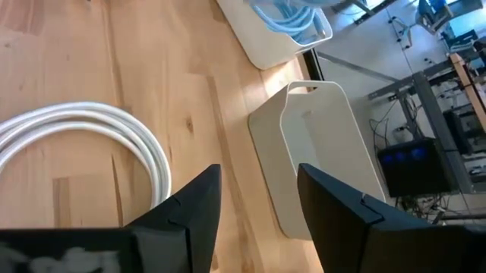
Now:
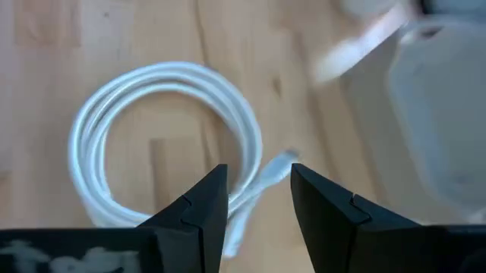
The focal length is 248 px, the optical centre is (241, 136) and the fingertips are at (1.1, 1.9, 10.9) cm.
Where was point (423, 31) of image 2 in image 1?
[306, 86]
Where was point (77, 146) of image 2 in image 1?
out of view
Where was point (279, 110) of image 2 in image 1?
[191, 147]
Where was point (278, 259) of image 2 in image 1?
out of view
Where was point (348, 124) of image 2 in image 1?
[252, 159]
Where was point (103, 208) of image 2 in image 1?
out of view
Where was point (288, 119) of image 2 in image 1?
[198, 155]
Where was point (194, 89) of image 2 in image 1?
[107, 127]
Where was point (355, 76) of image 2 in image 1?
[258, 118]
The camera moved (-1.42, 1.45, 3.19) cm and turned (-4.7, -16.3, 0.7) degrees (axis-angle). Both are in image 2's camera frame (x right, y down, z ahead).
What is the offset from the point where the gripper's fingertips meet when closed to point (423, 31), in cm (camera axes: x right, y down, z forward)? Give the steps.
In image 1: (306, 86)
Lens distortion: small, but the shift is too small to rely on once the turn is undone
Estimated depth ~ 24.6 cm
Right of the camera ~ 18.3 cm
Down from the camera ~ -10.6 cm
Offset = (right, down, depth) - fingertips = (18.3, -10.6, 24.6) - (1.1, 1.9, 10.9) = (17.2, -12.5, 13.7) cm
If I closed now, would that point be between the fingertips? no
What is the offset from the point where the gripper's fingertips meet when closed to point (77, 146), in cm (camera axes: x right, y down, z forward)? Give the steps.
In image 1: out of view, so can't triangulate
Estimated depth ~ 16.2 cm
Right of the camera ~ -10.9 cm
Down from the camera ~ 0.7 cm
Offset = (right, down, depth) - fingertips = (-10.9, 0.7, 16.2) - (1.1, 1.9, 10.9) = (-12.0, -1.2, 5.3) cm
If I closed now, would that point be between the fingertips? no
